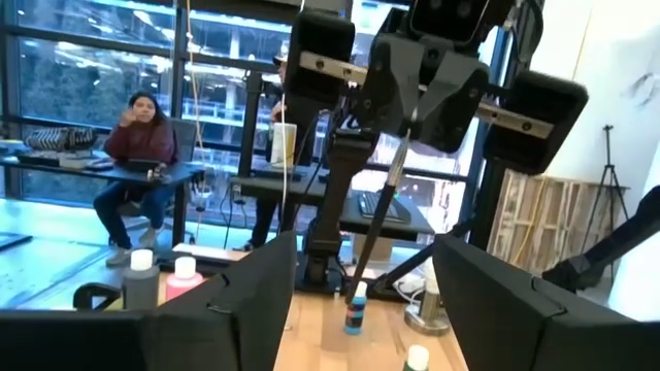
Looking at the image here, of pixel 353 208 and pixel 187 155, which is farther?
pixel 187 155

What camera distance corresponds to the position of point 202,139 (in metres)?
3.394

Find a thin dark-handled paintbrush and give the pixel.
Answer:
(384, 204)

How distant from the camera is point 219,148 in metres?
3.422

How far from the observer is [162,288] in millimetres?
683

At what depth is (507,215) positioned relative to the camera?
11.710ft

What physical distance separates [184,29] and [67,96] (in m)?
1.311

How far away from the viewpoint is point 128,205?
2.638 m

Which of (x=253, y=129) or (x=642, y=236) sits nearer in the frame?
(x=642, y=236)

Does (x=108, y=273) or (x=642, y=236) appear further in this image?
(x=108, y=273)

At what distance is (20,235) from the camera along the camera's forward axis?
2.658 metres

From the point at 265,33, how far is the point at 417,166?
6.765 feet

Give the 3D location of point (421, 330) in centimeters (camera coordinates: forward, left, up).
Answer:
(68.7, -18.2, -29.3)

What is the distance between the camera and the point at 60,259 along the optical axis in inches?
94.85

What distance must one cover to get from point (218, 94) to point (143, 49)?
78.4cm

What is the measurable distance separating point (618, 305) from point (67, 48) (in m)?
5.584

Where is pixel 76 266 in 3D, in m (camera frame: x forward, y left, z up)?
(2.349, 1.824, -0.553)

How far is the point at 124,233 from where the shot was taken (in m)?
2.594
